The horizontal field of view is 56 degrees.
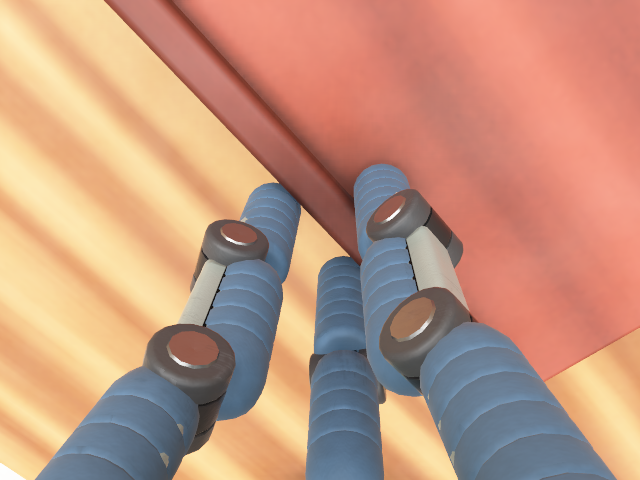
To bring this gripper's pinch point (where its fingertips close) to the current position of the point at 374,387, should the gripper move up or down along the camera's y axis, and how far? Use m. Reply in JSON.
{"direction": "down", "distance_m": 0.033}

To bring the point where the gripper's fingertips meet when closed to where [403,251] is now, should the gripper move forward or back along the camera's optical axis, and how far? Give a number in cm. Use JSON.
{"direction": "back", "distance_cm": 4.6}

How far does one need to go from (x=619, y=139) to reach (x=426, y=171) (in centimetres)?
5.3

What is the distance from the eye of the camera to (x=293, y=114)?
6.43 inches

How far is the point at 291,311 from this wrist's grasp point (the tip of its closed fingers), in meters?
0.110

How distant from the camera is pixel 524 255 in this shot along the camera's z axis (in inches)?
7.15

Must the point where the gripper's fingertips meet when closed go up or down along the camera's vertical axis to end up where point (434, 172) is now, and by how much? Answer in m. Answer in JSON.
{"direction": "up", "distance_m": 0.020}

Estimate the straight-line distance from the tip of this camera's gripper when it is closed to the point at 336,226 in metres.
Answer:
0.006

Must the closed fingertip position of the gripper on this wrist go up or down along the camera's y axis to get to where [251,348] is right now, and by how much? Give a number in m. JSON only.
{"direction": "down", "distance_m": 0.018}

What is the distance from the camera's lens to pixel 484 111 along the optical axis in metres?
0.162

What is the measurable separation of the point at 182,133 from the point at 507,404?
0.189 m

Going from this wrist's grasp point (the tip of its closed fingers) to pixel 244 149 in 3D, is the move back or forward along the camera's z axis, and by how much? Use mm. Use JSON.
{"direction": "forward", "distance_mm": 68}

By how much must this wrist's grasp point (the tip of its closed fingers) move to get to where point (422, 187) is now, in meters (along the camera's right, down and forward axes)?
(0.026, -0.016, 0.005)

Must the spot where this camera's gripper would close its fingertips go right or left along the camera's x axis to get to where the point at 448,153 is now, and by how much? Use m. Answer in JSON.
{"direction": "right", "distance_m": 0.033}

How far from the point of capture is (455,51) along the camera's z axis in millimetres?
155

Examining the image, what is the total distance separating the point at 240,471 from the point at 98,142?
191mm

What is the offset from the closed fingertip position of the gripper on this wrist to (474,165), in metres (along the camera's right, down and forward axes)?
(0.040, -0.022, 0.002)

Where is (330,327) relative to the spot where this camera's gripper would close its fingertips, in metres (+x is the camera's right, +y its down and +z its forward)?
(-0.001, 0.021, -0.015)

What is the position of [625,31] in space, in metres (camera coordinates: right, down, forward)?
(0.077, -0.053, 0.151)

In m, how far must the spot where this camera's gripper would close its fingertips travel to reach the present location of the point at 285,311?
0.111
